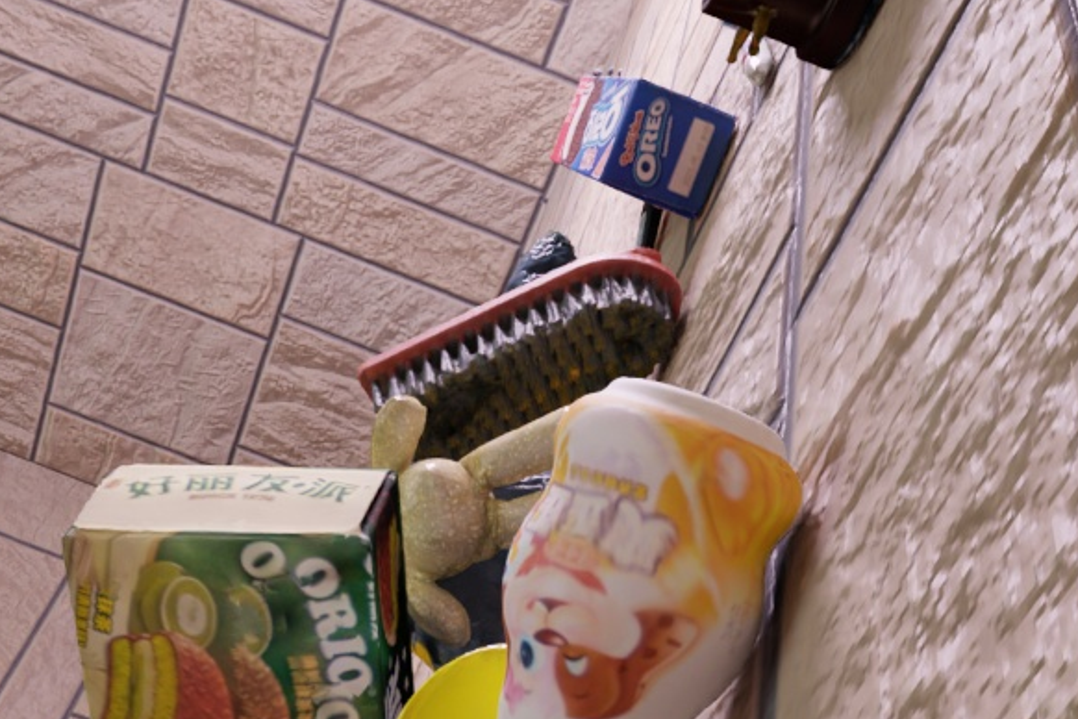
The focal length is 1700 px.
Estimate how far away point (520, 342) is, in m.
0.728
